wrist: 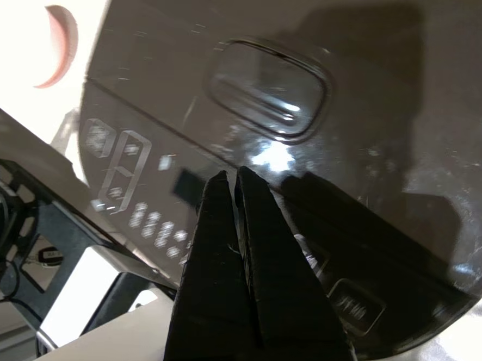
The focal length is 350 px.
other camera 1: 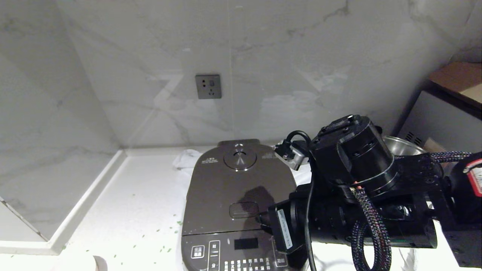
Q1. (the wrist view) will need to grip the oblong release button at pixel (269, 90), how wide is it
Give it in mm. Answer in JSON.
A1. {"result_mm": 36}

